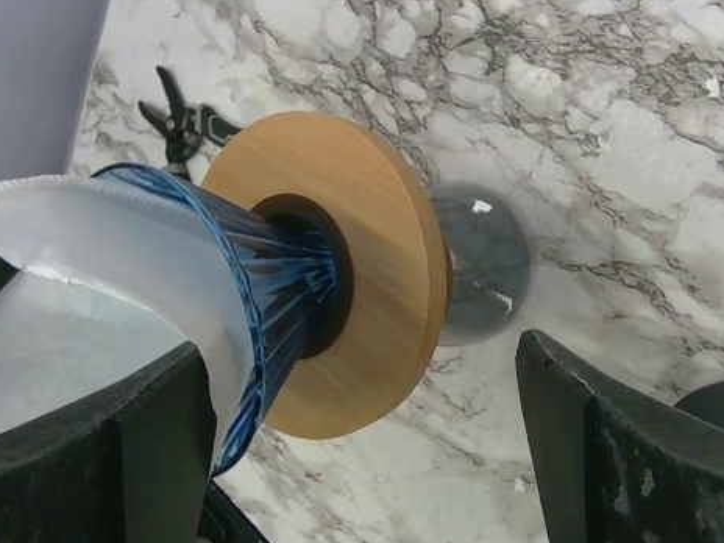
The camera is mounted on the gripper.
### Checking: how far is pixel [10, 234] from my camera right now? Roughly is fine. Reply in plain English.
Roughly 6 inches from the viewpoint.

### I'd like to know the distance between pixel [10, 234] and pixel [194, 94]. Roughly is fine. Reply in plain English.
approx 13 inches

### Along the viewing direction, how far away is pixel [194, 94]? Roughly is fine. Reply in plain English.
Looks like 18 inches.

